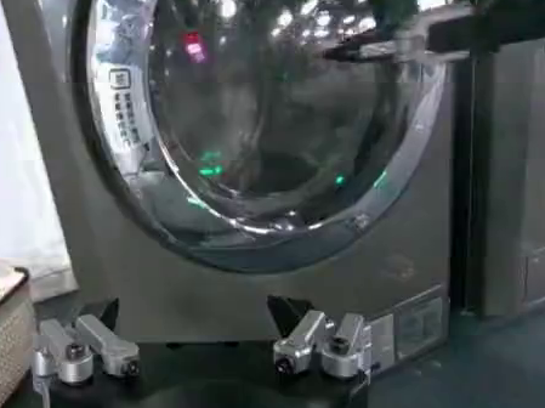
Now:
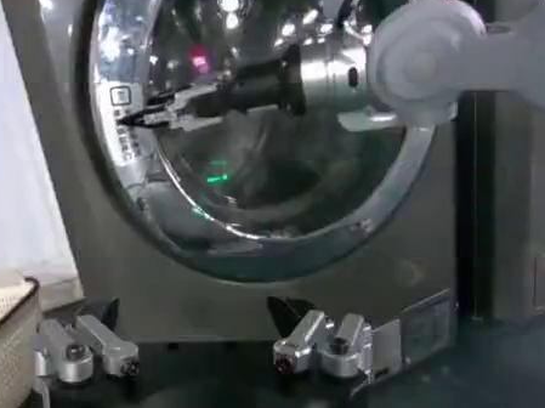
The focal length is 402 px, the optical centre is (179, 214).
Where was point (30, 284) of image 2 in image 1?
[20, 275]
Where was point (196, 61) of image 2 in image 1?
[190, 48]
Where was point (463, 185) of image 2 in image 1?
[458, 181]
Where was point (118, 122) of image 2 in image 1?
[116, 106]
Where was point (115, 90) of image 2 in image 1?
[114, 73]
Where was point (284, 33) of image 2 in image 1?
[281, 22]
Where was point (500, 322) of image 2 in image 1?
[491, 318]
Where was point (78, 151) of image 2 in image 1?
[73, 135]
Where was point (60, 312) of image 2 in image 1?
[49, 304]
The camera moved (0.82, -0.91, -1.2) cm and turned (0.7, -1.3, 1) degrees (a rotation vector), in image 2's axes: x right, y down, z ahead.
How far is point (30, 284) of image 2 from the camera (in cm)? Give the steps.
In image 1: (20, 275)
Lens distortion: small
Without the rotation = (20, 275) rotated by (-0.7, 1.3, -1) degrees = (31, 282)
Parallax in y = 282 - 284 = -2 px, too small to triangulate
Depth ≈ 97.8 cm
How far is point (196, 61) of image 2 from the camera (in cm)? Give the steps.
In image 1: (190, 48)
Lens distortion: small
Without the rotation = (190, 48) rotated by (-0.7, 1.3, -1) degrees = (196, 53)
Parallax in y = 53 - 61 = -8 px, too small to triangulate
Depth ≈ 57.5 cm
